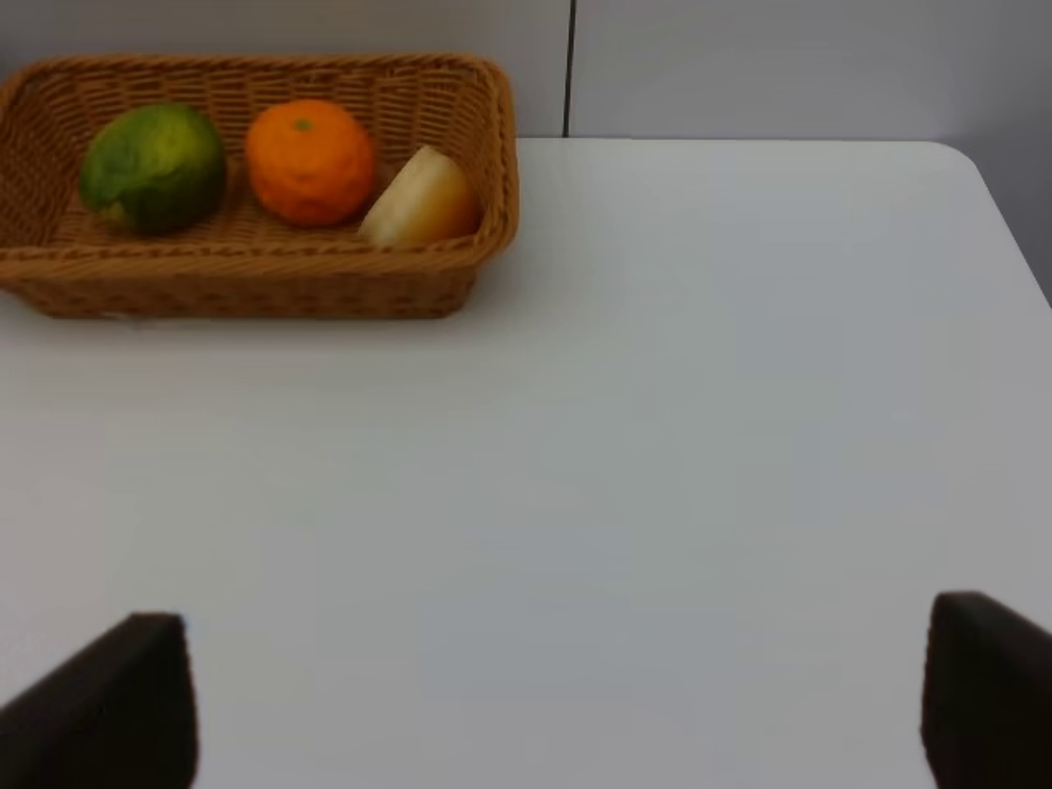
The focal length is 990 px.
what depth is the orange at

54.5 cm.

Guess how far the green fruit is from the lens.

52.7 cm.

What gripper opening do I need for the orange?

6.8 cm.

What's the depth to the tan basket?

47.5 cm.

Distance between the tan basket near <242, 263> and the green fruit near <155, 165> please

9.8 cm.

